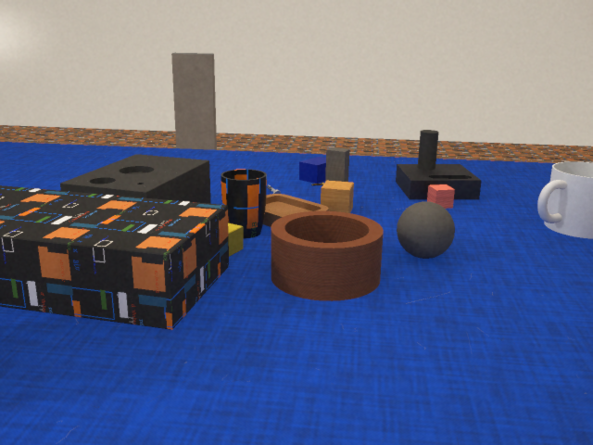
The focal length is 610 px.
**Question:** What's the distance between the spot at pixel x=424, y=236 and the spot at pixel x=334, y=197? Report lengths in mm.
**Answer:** 174 mm.

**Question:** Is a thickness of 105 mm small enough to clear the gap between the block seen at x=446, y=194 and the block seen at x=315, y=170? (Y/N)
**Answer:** Y.

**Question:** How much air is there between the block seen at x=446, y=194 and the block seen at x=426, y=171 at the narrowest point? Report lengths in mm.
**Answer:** 13 mm.

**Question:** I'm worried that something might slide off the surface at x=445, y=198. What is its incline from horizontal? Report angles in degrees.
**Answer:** 90°.

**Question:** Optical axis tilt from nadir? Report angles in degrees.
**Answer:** 71°.

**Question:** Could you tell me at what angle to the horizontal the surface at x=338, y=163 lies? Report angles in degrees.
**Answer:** 90°.

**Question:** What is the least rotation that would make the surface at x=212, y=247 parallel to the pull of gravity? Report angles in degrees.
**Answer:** 0°.

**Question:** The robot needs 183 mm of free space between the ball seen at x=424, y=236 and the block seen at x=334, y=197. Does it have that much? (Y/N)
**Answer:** N.

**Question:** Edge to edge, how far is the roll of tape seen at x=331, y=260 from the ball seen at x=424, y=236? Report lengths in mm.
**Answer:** 36 mm.

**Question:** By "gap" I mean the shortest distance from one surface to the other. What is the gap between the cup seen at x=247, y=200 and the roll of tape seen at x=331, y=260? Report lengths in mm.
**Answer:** 70 mm.

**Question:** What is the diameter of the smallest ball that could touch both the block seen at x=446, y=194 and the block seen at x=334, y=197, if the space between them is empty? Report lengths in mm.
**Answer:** 103 mm.

